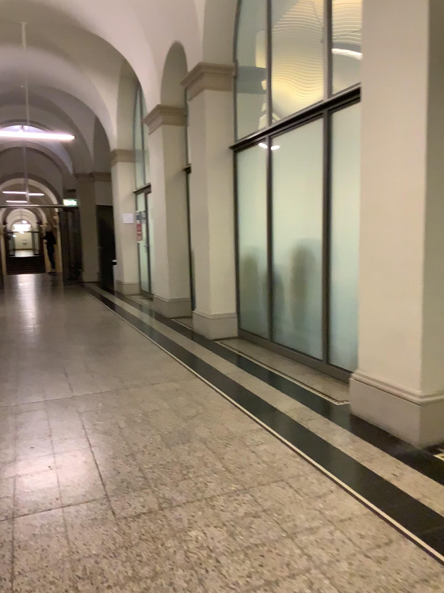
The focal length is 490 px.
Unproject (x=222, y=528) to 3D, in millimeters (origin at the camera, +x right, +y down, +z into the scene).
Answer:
(4, 955, 1972)

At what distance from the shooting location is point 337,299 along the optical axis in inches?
154

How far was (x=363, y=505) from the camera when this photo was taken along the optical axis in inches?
83.2

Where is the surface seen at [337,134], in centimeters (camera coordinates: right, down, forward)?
(89, -119, 376)

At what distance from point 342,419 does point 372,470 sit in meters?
0.68

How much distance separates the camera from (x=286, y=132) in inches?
177

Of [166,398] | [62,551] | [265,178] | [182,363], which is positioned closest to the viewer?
[62,551]

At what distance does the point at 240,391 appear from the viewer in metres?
3.70

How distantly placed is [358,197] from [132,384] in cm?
223

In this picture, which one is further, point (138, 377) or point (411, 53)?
point (138, 377)

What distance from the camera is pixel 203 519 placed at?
80.3 inches

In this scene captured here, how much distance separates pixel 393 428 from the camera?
2.83 m

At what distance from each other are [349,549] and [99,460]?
4.49ft

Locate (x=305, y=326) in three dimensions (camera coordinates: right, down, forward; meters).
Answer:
(0.75, 0.33, 4.39)

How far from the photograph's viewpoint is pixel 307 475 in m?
2.39

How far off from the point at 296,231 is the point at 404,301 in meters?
1.81

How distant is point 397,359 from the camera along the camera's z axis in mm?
2838

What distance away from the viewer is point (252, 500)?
85.7 inches

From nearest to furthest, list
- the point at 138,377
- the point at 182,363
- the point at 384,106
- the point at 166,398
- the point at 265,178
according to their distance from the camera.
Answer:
the point at 384,106 → the point at 166,398 → the point at 138,377 → the point at 182,363 → the point at 265,178

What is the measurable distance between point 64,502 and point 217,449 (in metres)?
0.86

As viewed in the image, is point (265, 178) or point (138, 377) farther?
point (265, 178)

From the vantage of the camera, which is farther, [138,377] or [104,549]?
[138,377]

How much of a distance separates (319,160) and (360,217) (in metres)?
1.15
